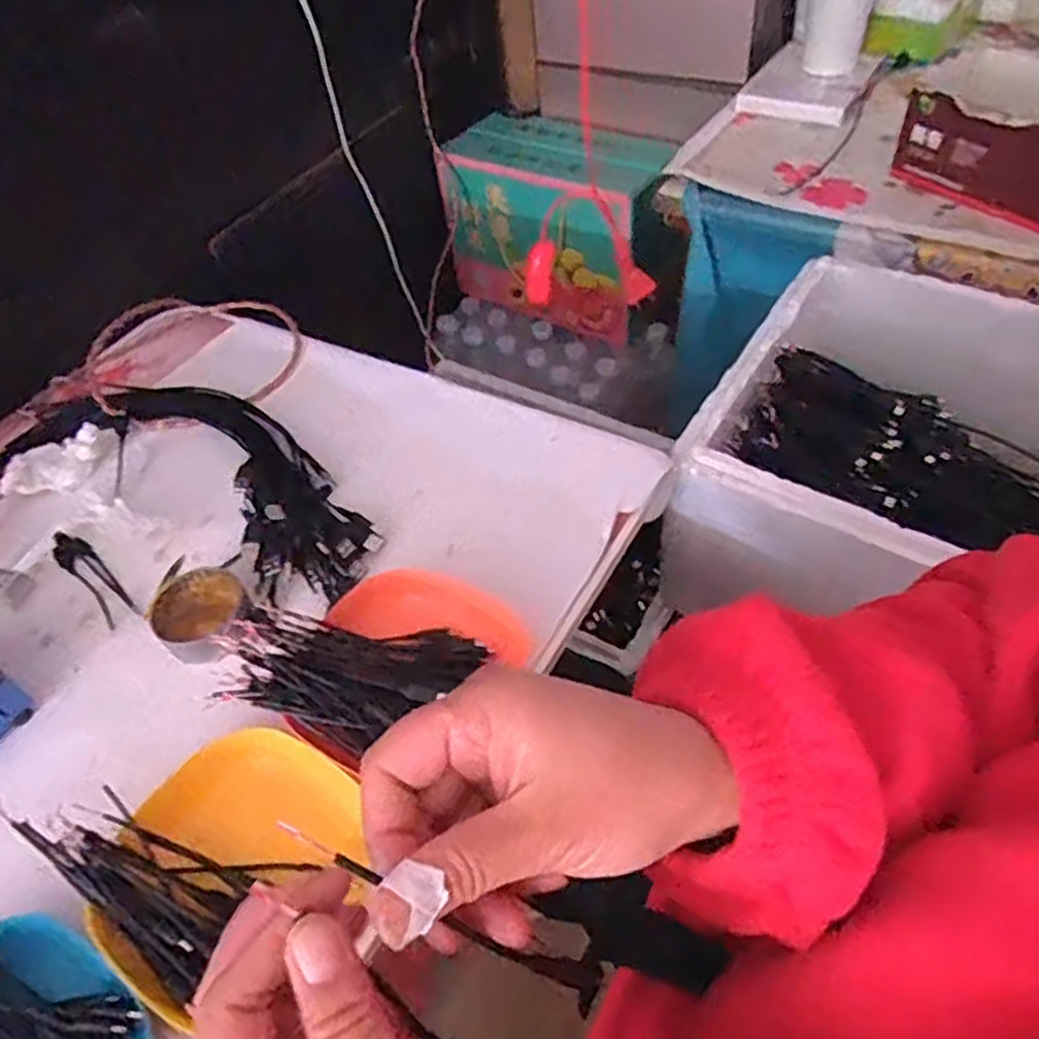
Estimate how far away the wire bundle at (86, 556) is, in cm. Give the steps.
Opposite edges: (66, 533), (132, 611)
Actual size ≈ 7.9 cm
Size in the image = √((132 − 66)² + (611 − 533)²) = 102 px
Focal length ≈ 770 px
Distance = focal length × actual size ÷ size in the image = 770 × 7.9 ÷ 102 = 59.6 cm
